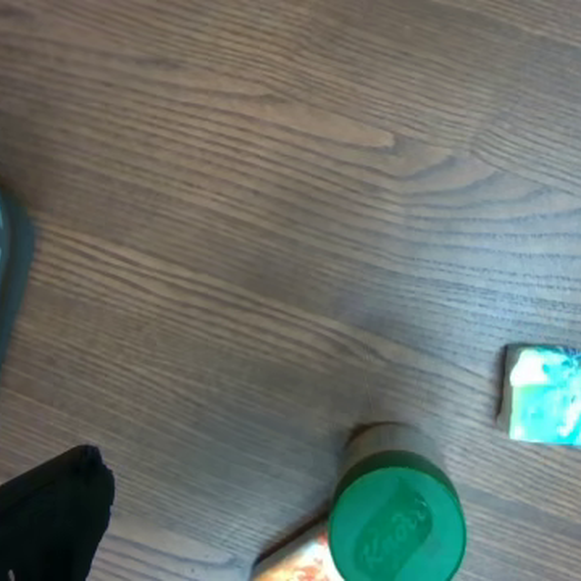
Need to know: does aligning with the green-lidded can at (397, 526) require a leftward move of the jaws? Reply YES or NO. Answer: NO.
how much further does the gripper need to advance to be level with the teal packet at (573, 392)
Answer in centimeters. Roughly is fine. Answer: 17 centimeters.
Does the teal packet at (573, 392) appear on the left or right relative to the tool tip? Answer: Right.
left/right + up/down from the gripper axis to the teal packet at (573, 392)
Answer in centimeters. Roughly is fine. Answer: Right: 12 centimeters and down: 11 centimeters.
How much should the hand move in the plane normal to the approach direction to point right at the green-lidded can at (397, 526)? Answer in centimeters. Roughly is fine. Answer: Right: 2 centimeters and down: 13 centimeters.
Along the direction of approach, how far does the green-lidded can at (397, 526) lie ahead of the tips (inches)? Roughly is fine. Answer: 4 inches.
